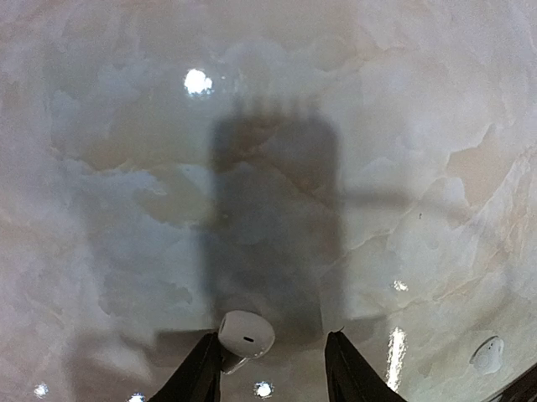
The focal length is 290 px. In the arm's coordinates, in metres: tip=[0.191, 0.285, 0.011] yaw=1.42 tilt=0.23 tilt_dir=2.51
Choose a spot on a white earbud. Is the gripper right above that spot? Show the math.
White earbud: pixel (247, 337)
Spot straight below the gripper: (273, 347)
Offset right in the picture ≈ -0.008 m
Offset up in the picture ≈ 0.008 m
Picture right, in the arm's axes = (cos(yaw), sin(yaw)) = (cos(1.42), sin(1.42)) = (0.150, 0.989)
Picture up, in the arm's axes = (-sin(yaw), cos(yaw)) = (-0.989, 0.150)
Move = offset right * picture right + offset up * picture up = -0.008 * (0.150, 0.989) + 0.008 * (-0.989, 0.150) = (-0.009, -0.007) m
Goal = tip + move = (0.191, 0.285) + (-0.009, -0.007) = (0.182, 0.278) m
Length of the move = sqrt((-0.009)^2 + (-0.007)^2) = 0.011 m
Lined up (within 0.02 m)? 0.011 < 0.02, so yes
